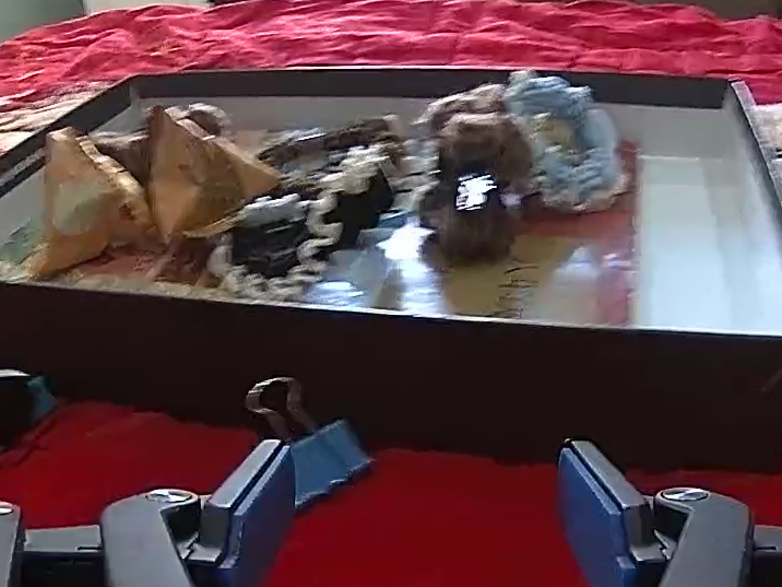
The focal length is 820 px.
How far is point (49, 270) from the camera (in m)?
0.293
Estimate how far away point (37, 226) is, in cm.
33.4
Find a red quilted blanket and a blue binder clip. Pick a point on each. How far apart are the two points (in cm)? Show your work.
Red quilted blanket: pixel (381, 580), depth ≈ 17.2 cm
Blue binder clip: pixel (327, 452), depth ≈ 20.5 cm
Gap across the image ≈ 2.7 cm
Depth gap = 20.5 − 17.2 = 3.3 cm
Straight-line distance = √(gap across the image² + depth gap²) = √(2.7² + 3.3²) = 4.3 cm
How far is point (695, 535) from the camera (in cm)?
8.4
